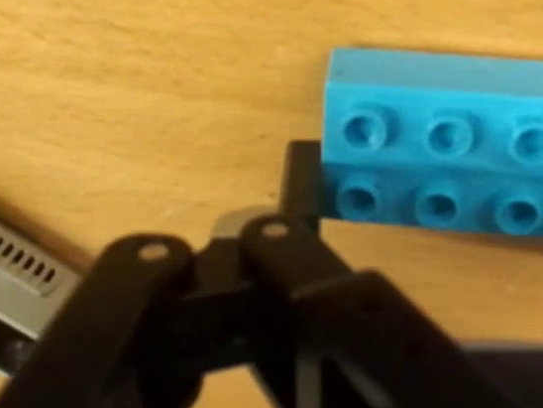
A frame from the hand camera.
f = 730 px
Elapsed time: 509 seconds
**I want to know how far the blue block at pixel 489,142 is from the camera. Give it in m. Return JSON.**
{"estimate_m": 0.144}

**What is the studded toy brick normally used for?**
It is normally used for building things by joining it with other bricks.

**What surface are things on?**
They are on a light brown wooden surface.

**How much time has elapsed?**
509 seconds

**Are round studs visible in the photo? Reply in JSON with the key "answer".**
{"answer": "yes"}

